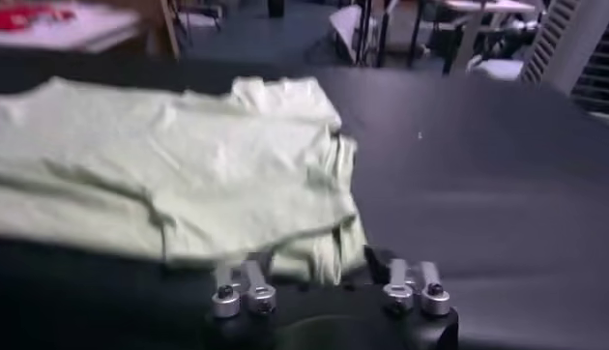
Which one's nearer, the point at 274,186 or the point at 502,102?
point at 274,186
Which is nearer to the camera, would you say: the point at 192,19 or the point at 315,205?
point at 315,205
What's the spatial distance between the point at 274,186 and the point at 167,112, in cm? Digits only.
24.9
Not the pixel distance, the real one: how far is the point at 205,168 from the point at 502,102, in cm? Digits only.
52.1
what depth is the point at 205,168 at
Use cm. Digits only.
37.0
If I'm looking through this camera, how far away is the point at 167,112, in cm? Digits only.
48.7
